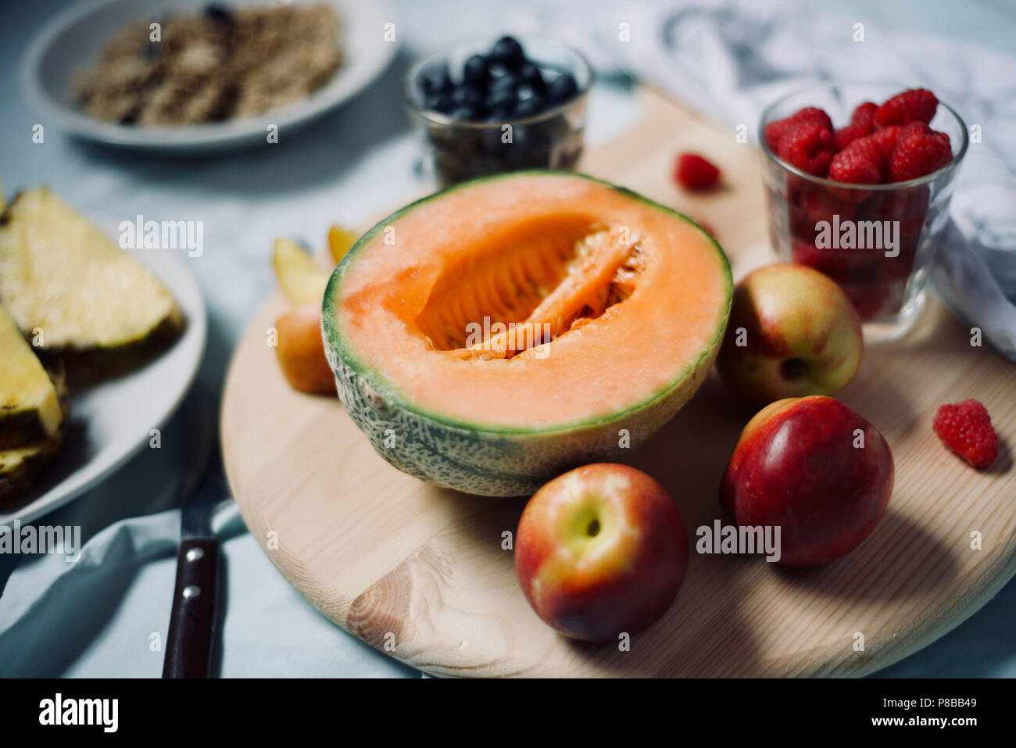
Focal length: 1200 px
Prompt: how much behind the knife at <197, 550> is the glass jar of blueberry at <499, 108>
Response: Around 3.7 in

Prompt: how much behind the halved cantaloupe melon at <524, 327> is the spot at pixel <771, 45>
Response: Around 6.8 in

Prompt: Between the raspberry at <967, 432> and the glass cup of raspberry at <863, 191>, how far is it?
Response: Around 3.7 in

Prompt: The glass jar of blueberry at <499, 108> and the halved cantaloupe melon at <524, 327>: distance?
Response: Around 5.4 in

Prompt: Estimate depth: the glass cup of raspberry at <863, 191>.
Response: Around 17.4 in

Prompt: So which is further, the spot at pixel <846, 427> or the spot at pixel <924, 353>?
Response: The spot at pixel <924, 353>

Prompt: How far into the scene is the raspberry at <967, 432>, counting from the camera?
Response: Around 16.7 in

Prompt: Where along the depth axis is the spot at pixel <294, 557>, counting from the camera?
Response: Around 16.7 in

